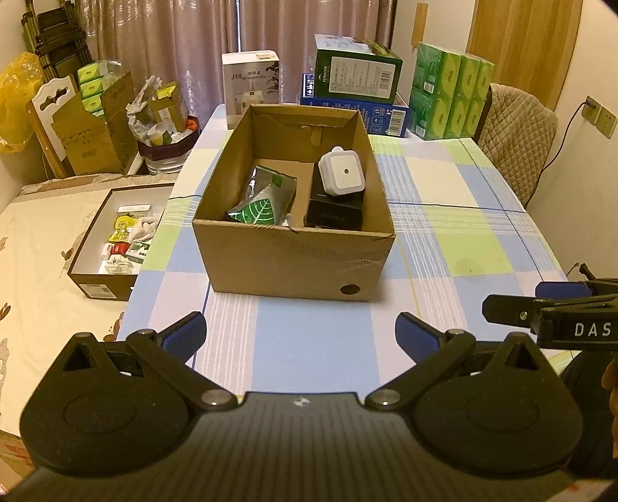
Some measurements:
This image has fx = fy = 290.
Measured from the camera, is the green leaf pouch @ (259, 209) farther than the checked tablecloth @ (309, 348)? Yes.
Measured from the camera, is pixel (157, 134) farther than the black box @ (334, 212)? Yes.
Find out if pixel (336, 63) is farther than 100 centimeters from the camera No.
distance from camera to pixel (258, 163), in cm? Around 59 centimeters.
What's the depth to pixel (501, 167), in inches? Around 35 inches.
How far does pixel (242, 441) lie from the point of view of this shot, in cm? Around 5 centimeters.
